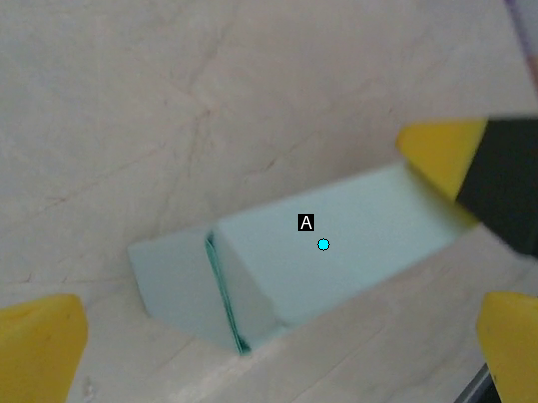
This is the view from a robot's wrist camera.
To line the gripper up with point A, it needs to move 0.015 metres right.
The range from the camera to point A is 0.133 metres.
